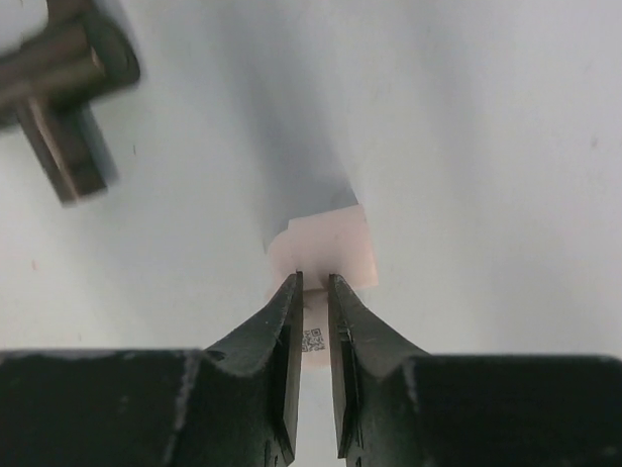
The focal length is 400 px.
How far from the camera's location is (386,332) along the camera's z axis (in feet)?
0.296

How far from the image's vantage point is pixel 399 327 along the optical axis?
191 millimetres

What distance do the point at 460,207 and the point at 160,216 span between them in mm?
138

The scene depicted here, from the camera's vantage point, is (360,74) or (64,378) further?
(360,74)

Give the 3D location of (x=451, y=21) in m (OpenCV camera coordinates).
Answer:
(0.055, -0.082, 0.152)

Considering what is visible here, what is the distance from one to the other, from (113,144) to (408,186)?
134mm

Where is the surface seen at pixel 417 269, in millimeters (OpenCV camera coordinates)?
(49, 17, 181)

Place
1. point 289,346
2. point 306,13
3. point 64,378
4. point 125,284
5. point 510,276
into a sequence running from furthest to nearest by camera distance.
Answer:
point 125,284, point 510,276, point 306,13, point 289,346, point 64,378

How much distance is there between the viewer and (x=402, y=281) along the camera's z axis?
0.184 meters

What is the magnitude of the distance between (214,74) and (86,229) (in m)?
0.099

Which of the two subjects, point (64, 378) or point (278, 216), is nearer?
point (64, 378)

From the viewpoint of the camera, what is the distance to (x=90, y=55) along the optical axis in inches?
5.69

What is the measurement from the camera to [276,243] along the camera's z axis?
0.182 metres

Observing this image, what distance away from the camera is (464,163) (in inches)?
6.53

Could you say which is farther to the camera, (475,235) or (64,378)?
(475,235)

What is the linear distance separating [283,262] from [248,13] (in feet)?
0.340

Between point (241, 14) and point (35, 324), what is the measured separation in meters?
0.191

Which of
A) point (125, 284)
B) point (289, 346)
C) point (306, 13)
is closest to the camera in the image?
point (289, 346)

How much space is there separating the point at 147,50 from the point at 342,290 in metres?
0.131

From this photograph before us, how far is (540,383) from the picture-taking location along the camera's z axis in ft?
0.106

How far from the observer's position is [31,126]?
16.1 cm

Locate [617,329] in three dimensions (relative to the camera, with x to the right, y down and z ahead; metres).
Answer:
(0.143, 0.045, 0.179)

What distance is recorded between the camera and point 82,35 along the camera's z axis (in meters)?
0.145
